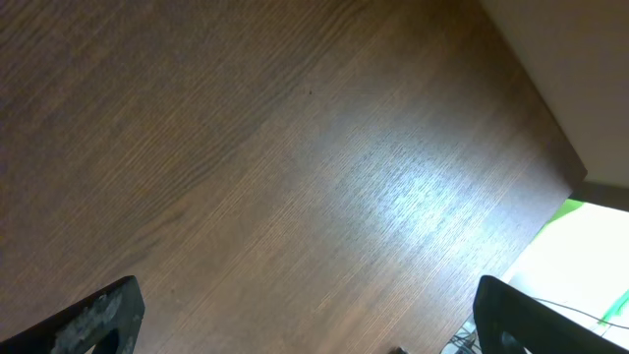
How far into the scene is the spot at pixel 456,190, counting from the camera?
39 centimeters from the camera.
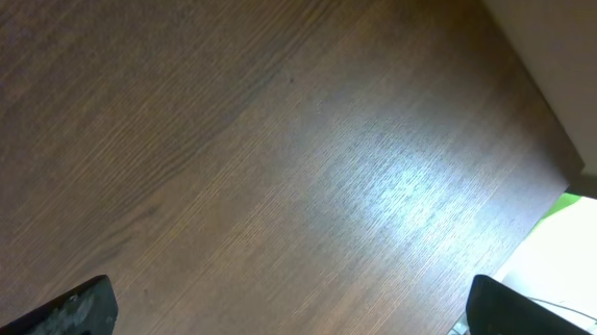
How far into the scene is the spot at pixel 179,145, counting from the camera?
30 centimeters from the camera.
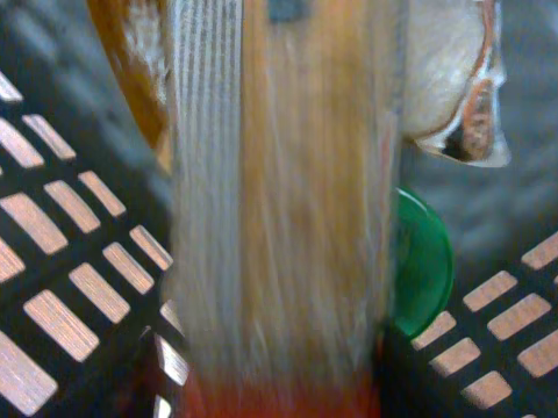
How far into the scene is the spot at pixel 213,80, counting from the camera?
7 centimeters from the camera.
